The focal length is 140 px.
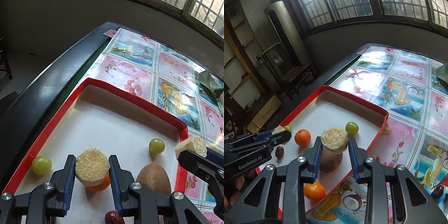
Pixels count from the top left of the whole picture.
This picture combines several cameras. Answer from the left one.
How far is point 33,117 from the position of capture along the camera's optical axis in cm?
19.3

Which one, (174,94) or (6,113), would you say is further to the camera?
(174,94)

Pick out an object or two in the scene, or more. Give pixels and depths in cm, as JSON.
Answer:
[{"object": "red-rimmed tray", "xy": [139, 100], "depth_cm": 23.9}, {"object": "brown kiwi", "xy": [155, 180], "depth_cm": 14.9}]

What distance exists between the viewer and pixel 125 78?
12.30 inches

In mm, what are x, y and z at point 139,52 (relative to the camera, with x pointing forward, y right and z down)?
(413, 91, -185)

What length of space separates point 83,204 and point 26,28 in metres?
1.676

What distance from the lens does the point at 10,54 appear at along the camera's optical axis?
1.424 meters

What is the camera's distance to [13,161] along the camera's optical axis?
0.147 metres

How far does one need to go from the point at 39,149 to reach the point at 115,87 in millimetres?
153

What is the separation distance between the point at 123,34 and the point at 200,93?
0.327 meters

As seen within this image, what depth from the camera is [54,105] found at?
221 mm

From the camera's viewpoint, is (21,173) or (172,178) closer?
(21,173)

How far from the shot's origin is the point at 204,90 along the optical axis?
0.408 metres

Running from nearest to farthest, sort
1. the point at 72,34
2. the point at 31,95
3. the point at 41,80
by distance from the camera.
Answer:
1. the point at 31,95
2. the point at 41,80
3. the point at 72,34

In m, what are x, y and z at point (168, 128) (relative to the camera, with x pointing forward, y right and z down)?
(0.246, 0.105, 0.029)

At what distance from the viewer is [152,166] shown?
0.167 metres

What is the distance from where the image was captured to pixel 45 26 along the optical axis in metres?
1.140

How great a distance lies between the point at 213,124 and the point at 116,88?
0.286 metres
